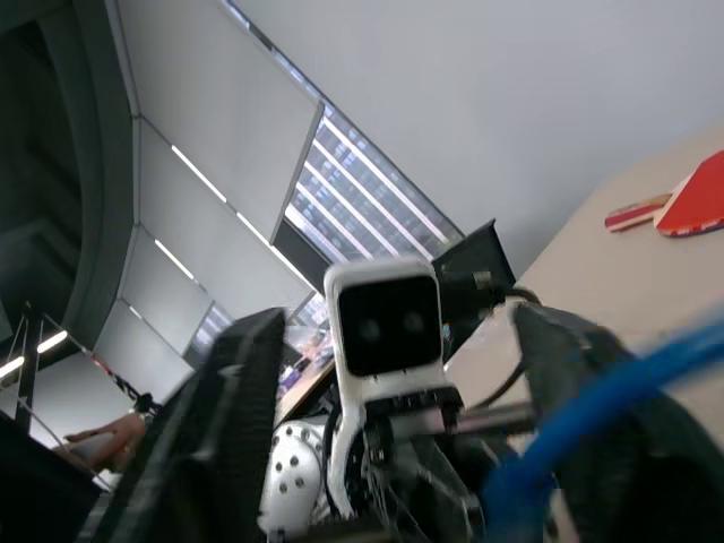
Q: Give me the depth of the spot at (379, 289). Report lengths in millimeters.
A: around 186 millimeters
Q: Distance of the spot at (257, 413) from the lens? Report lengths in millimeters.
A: around 79 millimeters
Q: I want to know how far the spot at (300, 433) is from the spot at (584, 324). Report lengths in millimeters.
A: around 223 millimeters
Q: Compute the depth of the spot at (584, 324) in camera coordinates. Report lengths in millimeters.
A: around 85 millimeters
